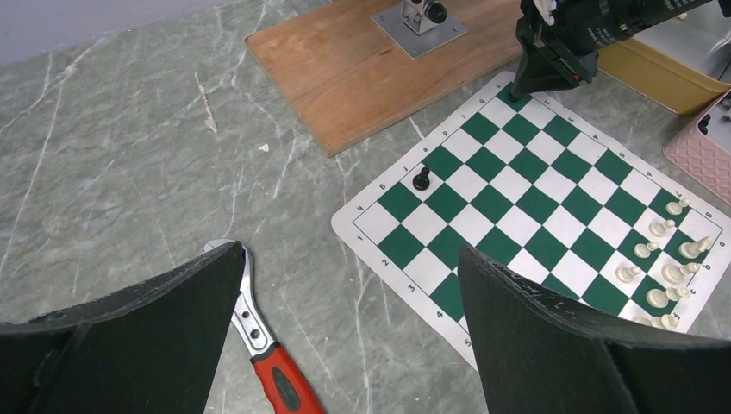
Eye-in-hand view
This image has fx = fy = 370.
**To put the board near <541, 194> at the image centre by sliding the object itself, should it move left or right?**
left

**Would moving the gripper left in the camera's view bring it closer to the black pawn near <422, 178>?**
no

